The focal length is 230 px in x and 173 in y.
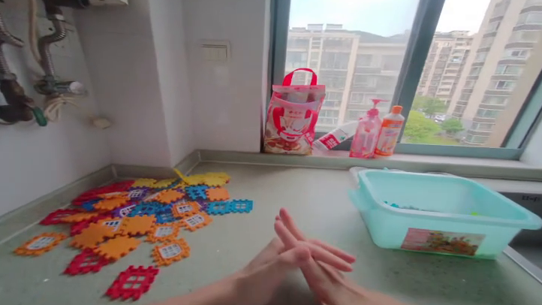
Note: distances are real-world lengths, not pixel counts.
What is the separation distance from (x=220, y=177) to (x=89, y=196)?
0.302m

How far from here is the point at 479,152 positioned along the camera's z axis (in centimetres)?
86.3

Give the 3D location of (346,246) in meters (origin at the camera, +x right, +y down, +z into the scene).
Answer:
(0.134, 0.218, 0.432)

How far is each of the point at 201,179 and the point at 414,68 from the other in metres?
0.780

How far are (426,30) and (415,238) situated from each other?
73.9 cm

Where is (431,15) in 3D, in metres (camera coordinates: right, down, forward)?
(0.463, -0.520, 0.625)

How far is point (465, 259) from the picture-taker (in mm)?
421

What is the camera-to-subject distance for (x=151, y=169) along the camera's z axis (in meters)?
0.648

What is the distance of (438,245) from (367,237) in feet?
0.368

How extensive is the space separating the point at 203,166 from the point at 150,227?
0.990 ft

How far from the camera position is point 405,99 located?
748 millimetres

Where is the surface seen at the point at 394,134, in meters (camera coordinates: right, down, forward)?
(0.393, -0.078, 0.738)

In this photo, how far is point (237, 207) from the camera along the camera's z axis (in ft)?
1.770

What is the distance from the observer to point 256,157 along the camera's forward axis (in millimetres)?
785

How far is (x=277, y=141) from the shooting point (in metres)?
0.732

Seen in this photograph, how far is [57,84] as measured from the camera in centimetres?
42.1

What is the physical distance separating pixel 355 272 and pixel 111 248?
1.302 ft

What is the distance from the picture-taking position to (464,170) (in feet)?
2.465
